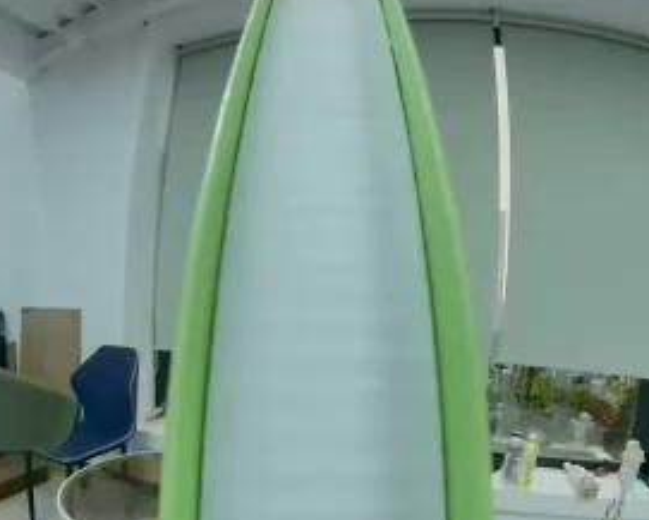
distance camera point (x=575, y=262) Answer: 1.43 m
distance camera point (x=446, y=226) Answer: 0.08 m
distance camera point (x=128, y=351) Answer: 1.59 m
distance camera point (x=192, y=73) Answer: 2.10 m
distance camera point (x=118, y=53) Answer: 2.02 m
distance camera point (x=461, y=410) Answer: 0.06 m
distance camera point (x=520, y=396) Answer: 1.67 m
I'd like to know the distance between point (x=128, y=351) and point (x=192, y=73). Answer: 1.64 m
